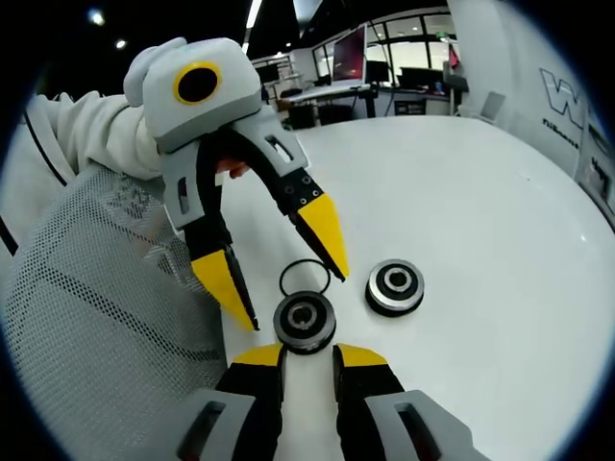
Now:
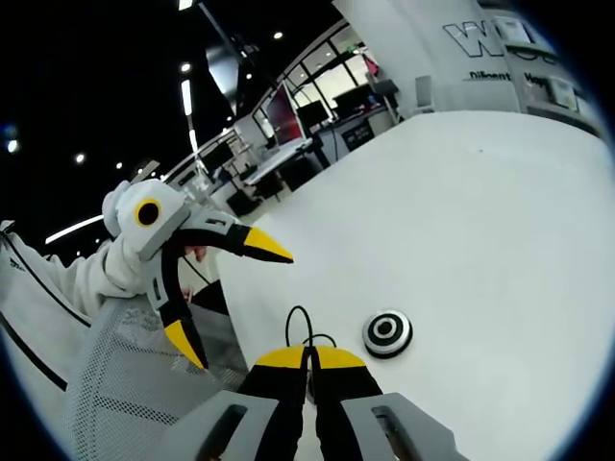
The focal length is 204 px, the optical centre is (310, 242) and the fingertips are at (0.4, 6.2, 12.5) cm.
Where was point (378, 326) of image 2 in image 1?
[390, 274]
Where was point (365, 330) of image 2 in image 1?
[374, 273]
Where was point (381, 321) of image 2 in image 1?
[396, 270]
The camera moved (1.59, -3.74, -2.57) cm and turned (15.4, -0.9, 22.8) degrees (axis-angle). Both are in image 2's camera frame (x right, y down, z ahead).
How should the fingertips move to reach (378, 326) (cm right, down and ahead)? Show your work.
Match in image 1: (390, 274)
Lens distortion: small
Corrected for the turn = (390, 274) rotated by (-15.4, 0.9, -22.8) degrees = (416, 295)
Disparity in x = 416 - 378 = 38 px
Pixels from centre = 416 - 310 = 106 px
Depth = (focal length · move right - pixels from centre · move ahead) / disparity = (204 · 1.59 - 106 · (-2.57)) / 38 = (324.36 - (-272.42)) / 38 = 596.78 / 38 = 15.7 cm
Right of the camera ≈ 5.8 cm
Down from the camera ≈ 7.1 cm
From the fingertips = (right, down, depth) - fingertips = (5.8, 7.1, 15.7) - (0.4, 6.2, 12.5) = (5.4, 0.9, 3.2) cm
Between the fingers? no
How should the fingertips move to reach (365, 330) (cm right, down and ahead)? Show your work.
Match in image 1: (374, 273)
Lens distortion: small
Corrected for the turn = (374, 273) rotated by (-15.4, 0.9, -22.8) degrees = (400, 301)
Disparity in x = 400 - 365 = 35 px
Pixels from centre = 400 - 310 = 90 px
Depth = (focal length · move right - pixels from centre · move ahead) / disparity = (204 · 1.59 - 90 · (-2.57)) / 35 = (324.36 - (-231.3)) / 35 = 555.66 / 35 = 15.9 cm
Right of the camera ≈ 4.7 cm
Down from the camera ≈ 7.6 cm
From the fingertips = (right, down, depth) - fingertips = (4.7, 7.6, 15.9) - (0.4, 6.2, 12.5) = (4.3, 1.4, 3.4) cm
Between the fingers? no
